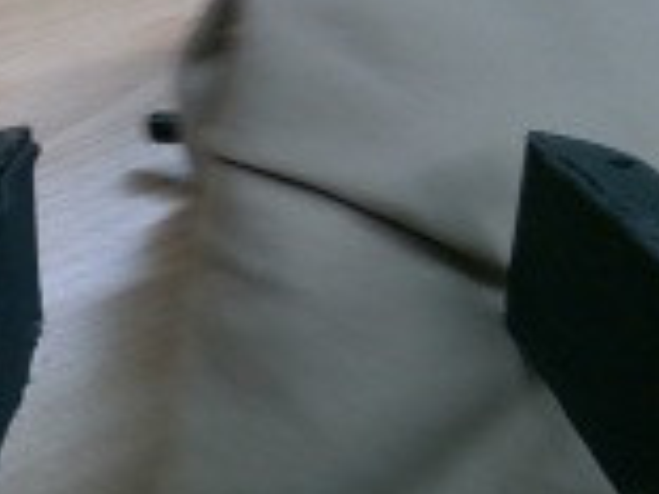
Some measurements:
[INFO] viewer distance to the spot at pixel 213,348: 6.3 inches
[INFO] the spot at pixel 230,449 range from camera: 5.8 inches
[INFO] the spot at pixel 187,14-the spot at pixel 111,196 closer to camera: The spot at pixel 111,196
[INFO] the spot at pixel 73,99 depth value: 7.0 inches
